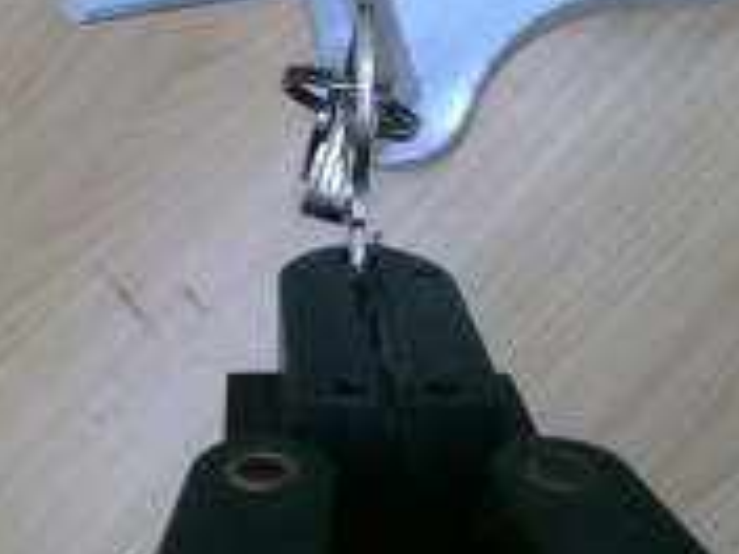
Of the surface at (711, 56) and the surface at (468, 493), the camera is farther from the surface at (711, 56).
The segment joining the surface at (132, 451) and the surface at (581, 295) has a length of 18.0 cm.
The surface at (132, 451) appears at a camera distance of 35.2 cm.
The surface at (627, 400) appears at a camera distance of 33.0 cm.
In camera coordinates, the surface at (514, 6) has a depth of 32.5 cm.
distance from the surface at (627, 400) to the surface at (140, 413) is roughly 18.1 cm
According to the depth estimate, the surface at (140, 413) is 35.2 cm from the camera.
